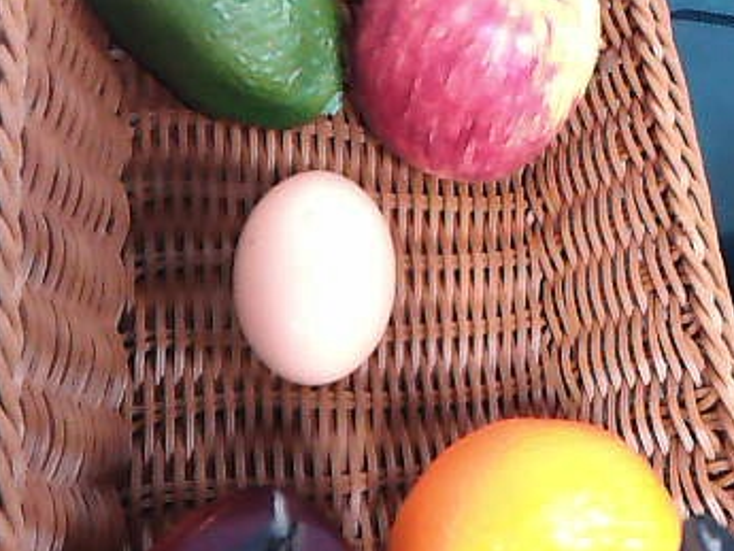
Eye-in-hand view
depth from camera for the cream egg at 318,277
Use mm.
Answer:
Roughly 254 mm.
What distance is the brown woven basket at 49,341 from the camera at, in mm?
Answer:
Roughly 232 mm.
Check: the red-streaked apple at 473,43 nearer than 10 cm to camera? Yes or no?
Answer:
No.
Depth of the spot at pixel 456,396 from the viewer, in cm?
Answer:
Roughly 29.7 cm.
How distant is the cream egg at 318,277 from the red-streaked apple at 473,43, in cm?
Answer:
Roughly 7.5 cm.
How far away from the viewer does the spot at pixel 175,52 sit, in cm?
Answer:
Roughly 27.5 cm.
